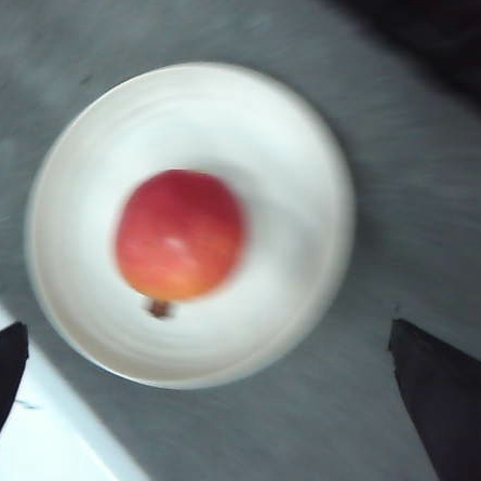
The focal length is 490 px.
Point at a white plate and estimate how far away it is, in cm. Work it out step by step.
Location: (223, 119)
Edge pixels: (27, 225), (352, 225)
Size in pixels = 352 - 27 = 325 px
Real size ≈ 21.0 cm
Depth = focal length · real size / size in pixels = 490 · 21.0 / 325 = 31.7 cm
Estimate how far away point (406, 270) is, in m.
0.304
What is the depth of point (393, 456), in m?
0.291
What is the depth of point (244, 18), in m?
0.338
